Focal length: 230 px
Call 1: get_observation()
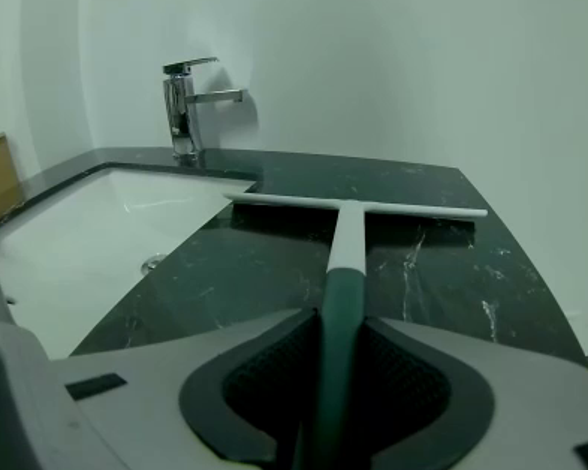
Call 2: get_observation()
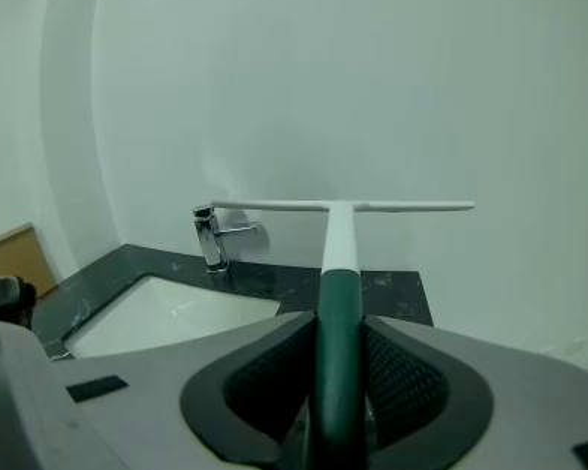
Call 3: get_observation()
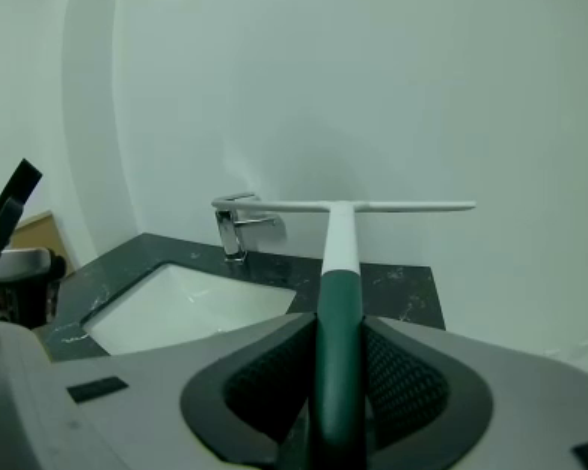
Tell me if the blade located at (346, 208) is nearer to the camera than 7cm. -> No.
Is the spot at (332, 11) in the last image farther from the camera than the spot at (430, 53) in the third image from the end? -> Yes.
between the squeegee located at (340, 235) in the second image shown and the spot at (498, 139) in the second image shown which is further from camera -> spot at (498, 139) in the second image shown
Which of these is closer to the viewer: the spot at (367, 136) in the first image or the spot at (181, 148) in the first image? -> spot at (367, 136) in the first image
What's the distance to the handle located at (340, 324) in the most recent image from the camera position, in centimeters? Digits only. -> 10.2
